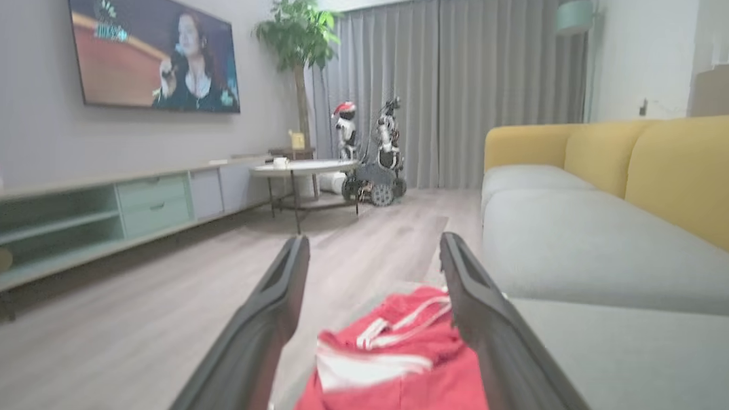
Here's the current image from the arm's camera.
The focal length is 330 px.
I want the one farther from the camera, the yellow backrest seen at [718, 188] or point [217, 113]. Point [217, 113].
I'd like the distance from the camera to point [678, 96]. The camera is 5.3 ft from point [678, 96].
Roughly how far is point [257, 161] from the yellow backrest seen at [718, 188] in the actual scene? Approximately 8.2 ft.
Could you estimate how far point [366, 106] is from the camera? 13.2 ft, roughly.
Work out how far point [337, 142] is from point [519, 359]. The distance is about 13.3 ft.
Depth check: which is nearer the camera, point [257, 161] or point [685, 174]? Should be point [685, 174].
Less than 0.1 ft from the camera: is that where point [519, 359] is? nope
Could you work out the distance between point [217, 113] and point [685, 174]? Best guess: 9.1 ft.
